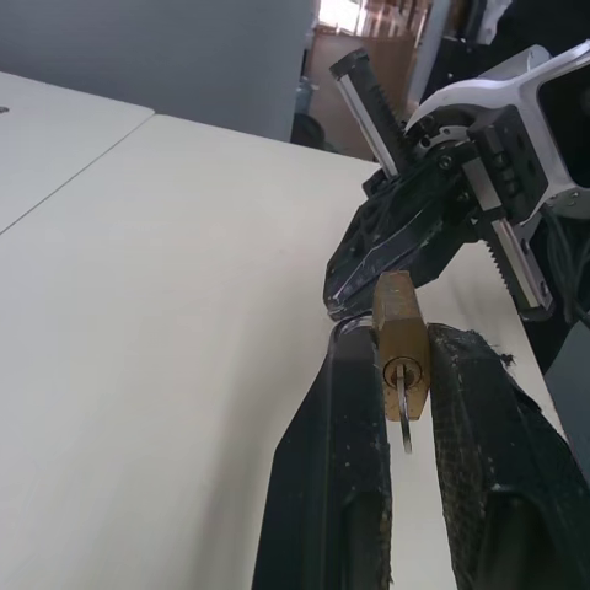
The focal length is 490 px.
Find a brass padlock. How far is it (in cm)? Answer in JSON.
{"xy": [397, 333], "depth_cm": 9.5}
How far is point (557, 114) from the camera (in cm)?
15.2
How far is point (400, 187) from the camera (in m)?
0.156
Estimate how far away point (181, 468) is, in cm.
22.2
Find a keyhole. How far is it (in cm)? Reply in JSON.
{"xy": [401, 368], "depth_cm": 9.7}
